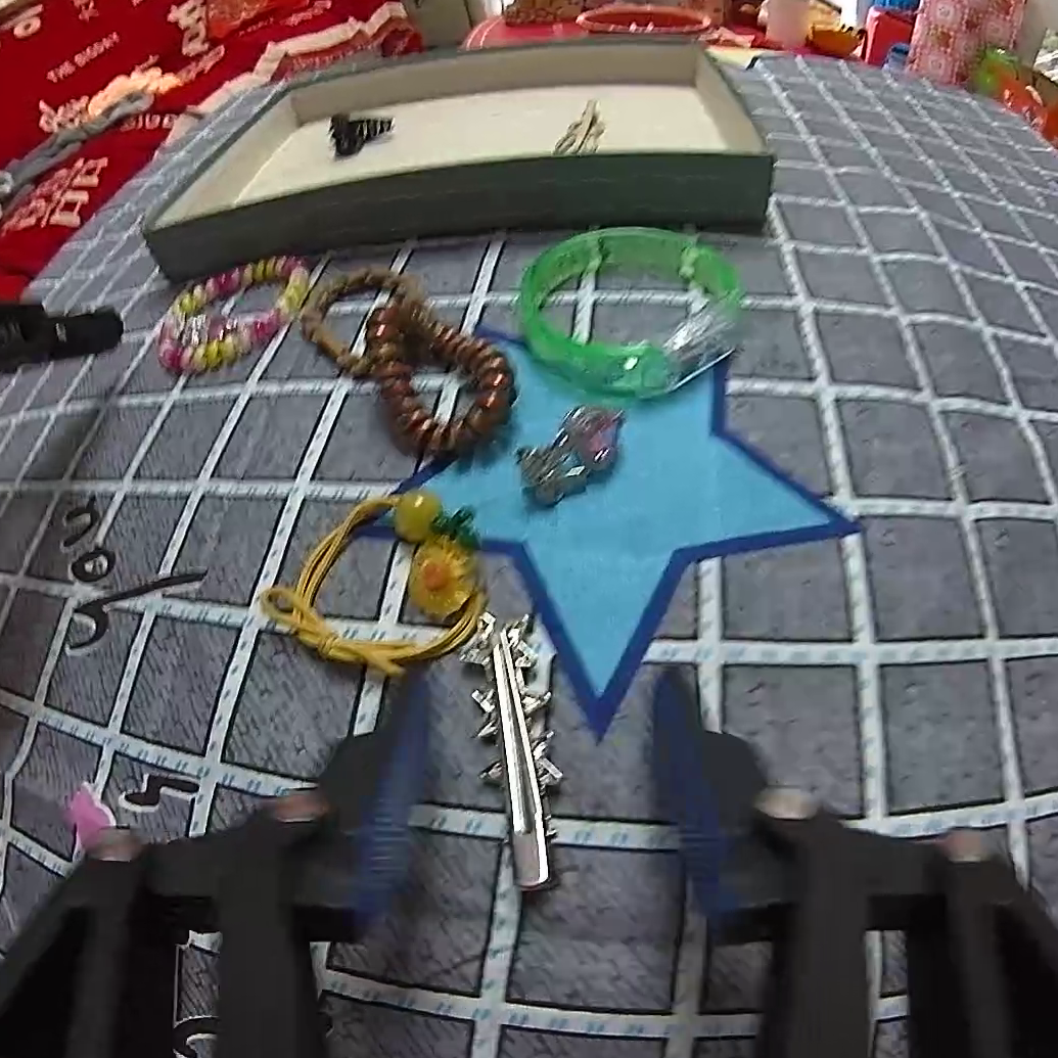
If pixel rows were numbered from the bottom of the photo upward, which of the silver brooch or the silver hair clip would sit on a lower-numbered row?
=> The silver hair clip.
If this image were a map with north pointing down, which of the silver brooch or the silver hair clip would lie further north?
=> The silver hair clip.
